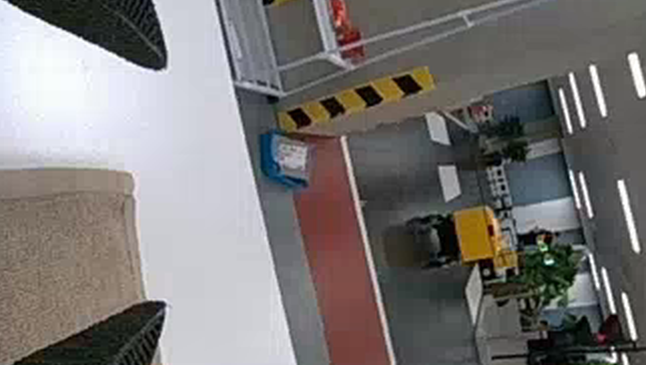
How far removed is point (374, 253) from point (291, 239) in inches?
47.06

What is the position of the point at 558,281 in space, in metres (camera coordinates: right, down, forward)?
(4.378, 1.844, 7.835)

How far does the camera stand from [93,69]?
0.31 m

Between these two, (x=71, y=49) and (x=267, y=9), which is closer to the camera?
(x=71, y=49)

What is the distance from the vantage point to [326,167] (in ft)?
8.98

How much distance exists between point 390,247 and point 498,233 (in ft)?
5.30

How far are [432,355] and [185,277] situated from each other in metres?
4.02

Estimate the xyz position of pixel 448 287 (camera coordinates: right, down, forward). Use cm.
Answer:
(152.7, 128.0, 521.0)

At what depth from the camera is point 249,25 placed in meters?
2.02

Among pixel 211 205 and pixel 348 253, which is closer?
pixel 211 205

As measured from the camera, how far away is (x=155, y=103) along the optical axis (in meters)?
0.36

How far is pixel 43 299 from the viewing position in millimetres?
237

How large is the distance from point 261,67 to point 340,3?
47.0cm

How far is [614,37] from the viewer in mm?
1774

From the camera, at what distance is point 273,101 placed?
220.0 cm

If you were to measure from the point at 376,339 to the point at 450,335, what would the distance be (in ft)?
7.41

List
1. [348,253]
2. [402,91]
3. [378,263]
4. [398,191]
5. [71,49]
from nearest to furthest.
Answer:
[71,49]
[402,91]
[348,253]
[378,263]
[398,191]

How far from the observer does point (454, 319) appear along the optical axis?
511.5 cm

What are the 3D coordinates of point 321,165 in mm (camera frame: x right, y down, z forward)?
(-3, -105, 2676)

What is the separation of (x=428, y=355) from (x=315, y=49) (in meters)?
2.96

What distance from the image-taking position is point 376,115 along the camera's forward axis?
2.42 metres

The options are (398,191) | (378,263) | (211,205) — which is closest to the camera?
(211,205)

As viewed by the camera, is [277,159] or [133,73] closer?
[133,73]
